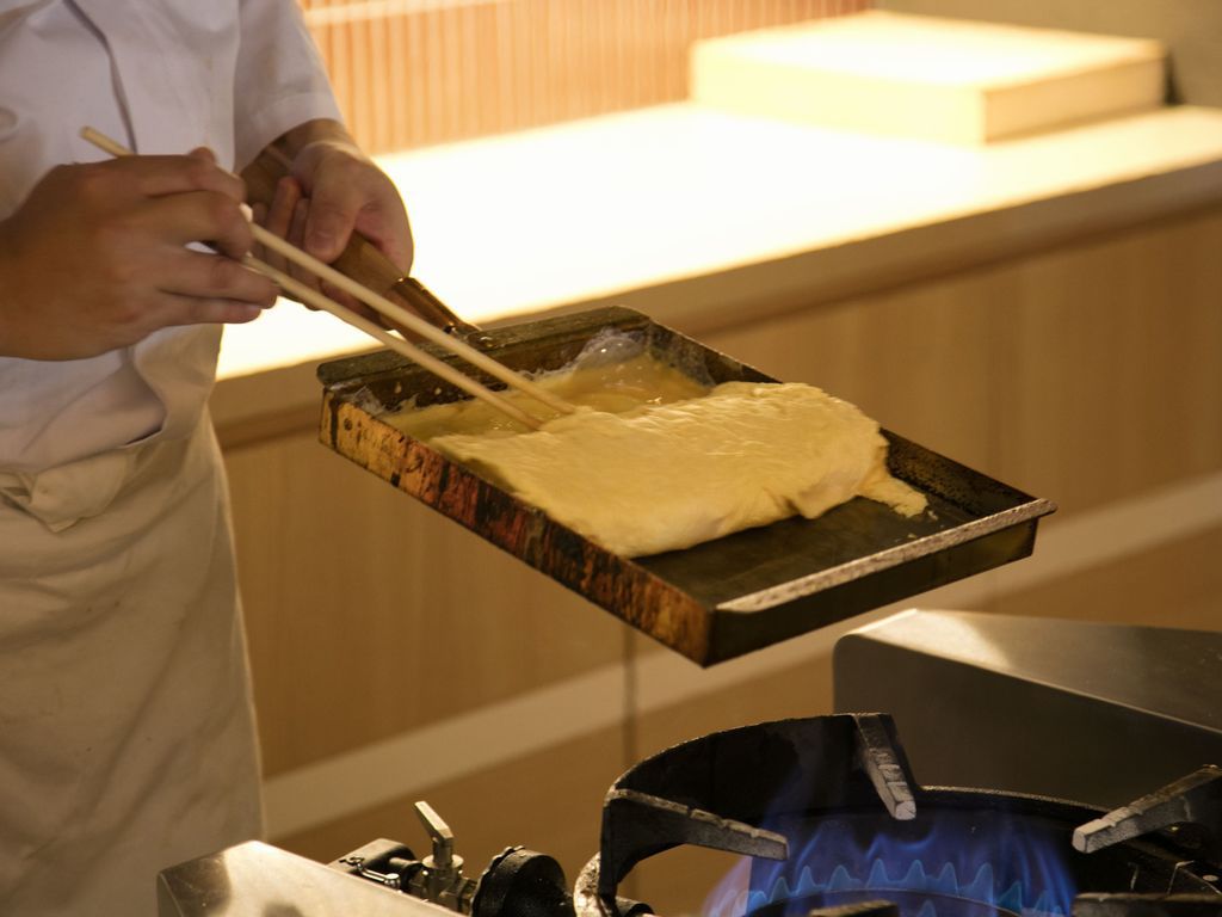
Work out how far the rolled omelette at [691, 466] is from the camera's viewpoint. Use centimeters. 113.6
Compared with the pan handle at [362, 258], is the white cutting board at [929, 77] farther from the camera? Yes.
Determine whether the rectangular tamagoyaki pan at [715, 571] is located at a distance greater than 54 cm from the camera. Yes.
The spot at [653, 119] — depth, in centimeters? 241.3
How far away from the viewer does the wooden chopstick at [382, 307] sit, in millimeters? 1169
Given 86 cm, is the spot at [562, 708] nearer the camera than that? No.
